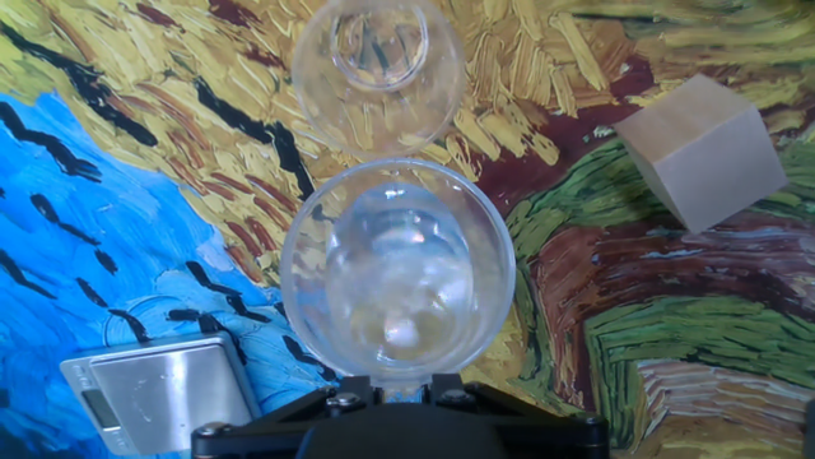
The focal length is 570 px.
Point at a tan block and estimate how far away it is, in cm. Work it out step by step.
Pixel: (697, 140)
Edge pixels: (670, 94), (740, 209)
Apparent size = √((740 − 670)² + (209 − 94)²) = 135 px
Actual size ≈ 7.9 cm
Depth = focal length × actual size ÷ apparent size = 570 × 7.9 ÷ 135 = 33.4 cm
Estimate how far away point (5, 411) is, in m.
0.458
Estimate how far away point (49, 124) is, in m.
0.343
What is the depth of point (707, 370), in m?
0.476
